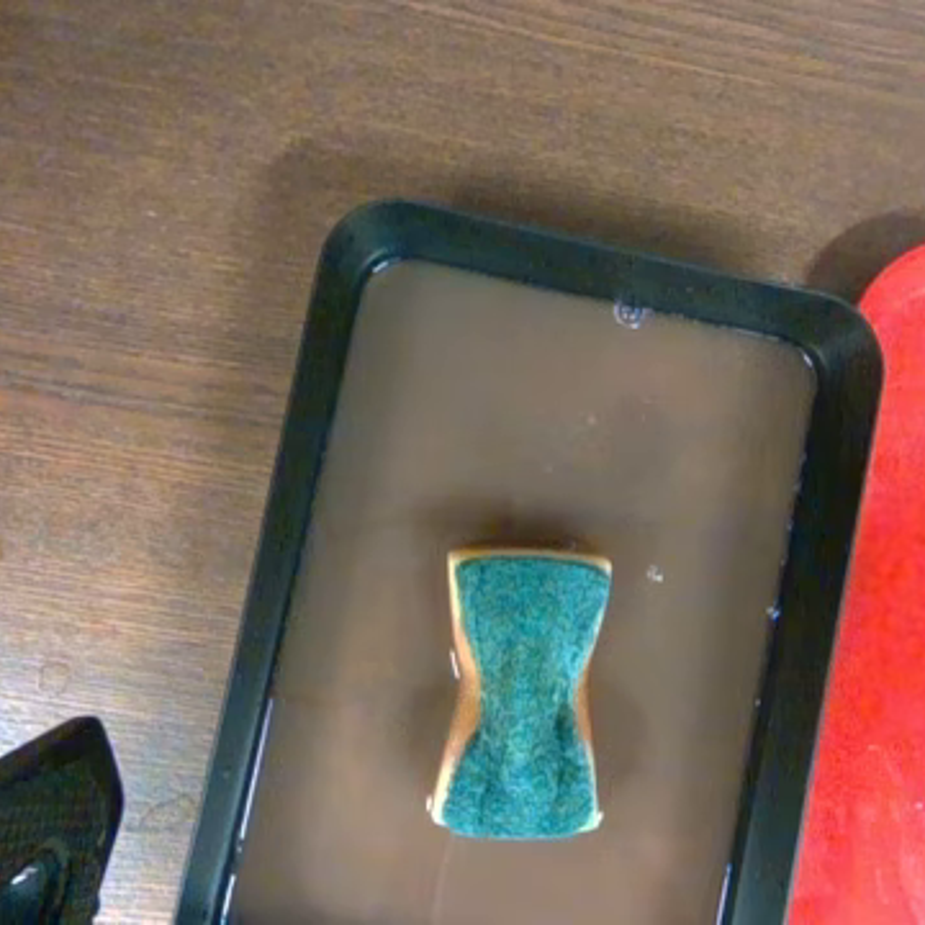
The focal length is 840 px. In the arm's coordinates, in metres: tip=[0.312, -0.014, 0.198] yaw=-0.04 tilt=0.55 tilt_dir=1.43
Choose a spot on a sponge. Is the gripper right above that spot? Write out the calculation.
Sponge: pixel (530, 692)
Going straight down, the gripper lands at: (496, 616)
Error right in the picture ≈ 0.011 m
Error up in the picture ≈ -0.024 m
Picture right, in the arm's axes = (cos(yaw), sin(yaw)) = (cos(-0.04), sin(-0.04)) = (0.999, -0.040)
Picture up, in the arm's axes = (-sin(yaw), cos(yaw)) = (0.040, 0.999)
Move = error right × picture right + error up × picture up = 0.011 × (0.999, -0.040) + (-0.024) × (0.040, 0.999) = (0.010, -0.024) m
Goal = tip + move = (0.312, -0.014) + (0.010, -0.024) = (0.322, -0.038) m
Distance to move = √(0.010² + (-0.024)²) = 0.026 m
Lined up (within 0.02 m)? 0.026 ≥ 0.02, so no
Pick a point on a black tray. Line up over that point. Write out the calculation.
Black tray: pixel (281, 515)
Going straight down, the gripper lands at: (496, 616)
Error right in the picture ≈ -0.070 m
Error up in the picture ≈ 0.032 m
Picture right, in the arm's axes = (cos(yaw), sin(yaw)) = (cos(-0.04), sin(-0.04)) = (0.999, -0.040)
Picture up, in the arm's axes = (-sin(yaw), cos(yaw)) = (0.040, 0.999)
Move = error right × picture right + error up × picture up = -0.070 × (0.999, -0.040) + 0.032 × (0.040, 0.999) = (-0.069, 0.035) m
Goal = tip + move = (0.312, -0.014) + (-0.069, 0.035) = (0.243, 0.021) m
Distance to move = √((-0.069)² + 0.035²) = 0.077 m
Lined up before the move (within 0.02 m)? 0.077 ≥ 0.02, so no
